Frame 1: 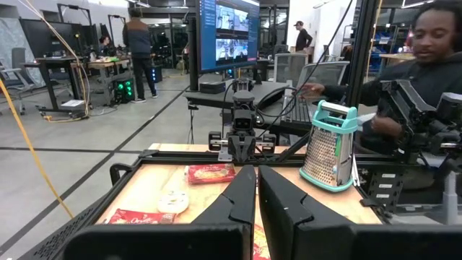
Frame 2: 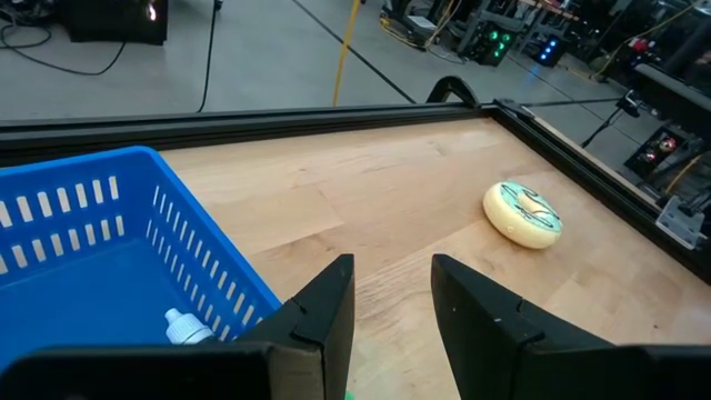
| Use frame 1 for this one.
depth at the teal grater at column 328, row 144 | 676 mm |
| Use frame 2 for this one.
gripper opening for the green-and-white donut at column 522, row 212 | 80 mm |
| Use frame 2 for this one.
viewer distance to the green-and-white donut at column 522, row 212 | 347 mm |
